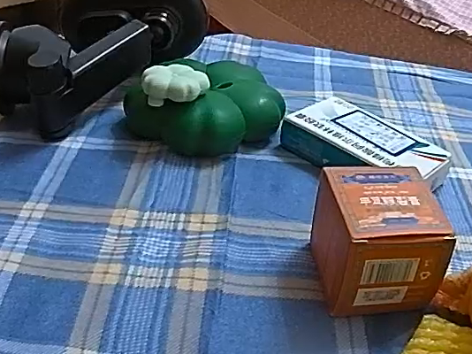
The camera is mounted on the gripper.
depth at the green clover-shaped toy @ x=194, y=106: 29.2 cm.
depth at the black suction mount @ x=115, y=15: 35.5 cm.
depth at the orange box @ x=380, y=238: 19.6 cm.
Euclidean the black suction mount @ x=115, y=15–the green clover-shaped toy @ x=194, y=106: 12.4 cm.
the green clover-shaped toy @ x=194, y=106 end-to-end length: 9.4 cm.
